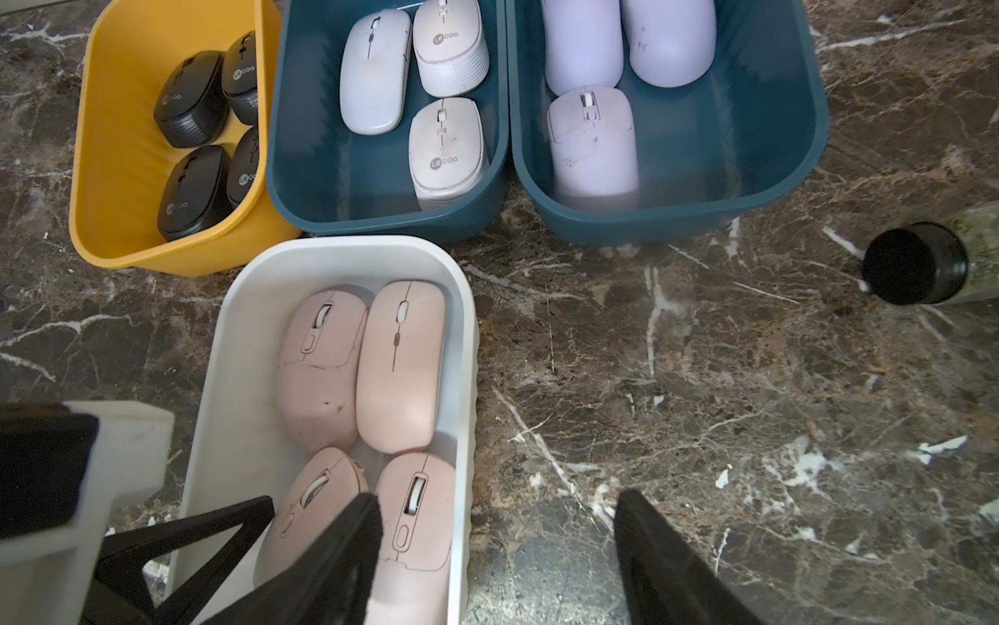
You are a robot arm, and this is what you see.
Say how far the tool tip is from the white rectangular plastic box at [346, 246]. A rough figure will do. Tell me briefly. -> About 7 inches from the white rectangular plastic box at [346, 246].
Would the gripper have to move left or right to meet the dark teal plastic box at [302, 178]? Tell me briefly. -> My answer: left.
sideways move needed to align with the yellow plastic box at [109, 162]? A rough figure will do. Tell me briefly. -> Just about 12 inches to the left.
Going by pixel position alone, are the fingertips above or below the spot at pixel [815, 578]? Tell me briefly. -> The fingertips appear above the spot at pixel [815, 578] in the photo.
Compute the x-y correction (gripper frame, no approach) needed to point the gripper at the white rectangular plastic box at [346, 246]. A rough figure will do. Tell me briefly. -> It's 4 inches to the left and 1 inch up.
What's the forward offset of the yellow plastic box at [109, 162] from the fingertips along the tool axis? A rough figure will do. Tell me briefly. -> That'd be 9 inches.
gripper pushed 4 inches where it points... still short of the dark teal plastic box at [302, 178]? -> yes
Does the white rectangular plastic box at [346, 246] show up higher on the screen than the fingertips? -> Yes.
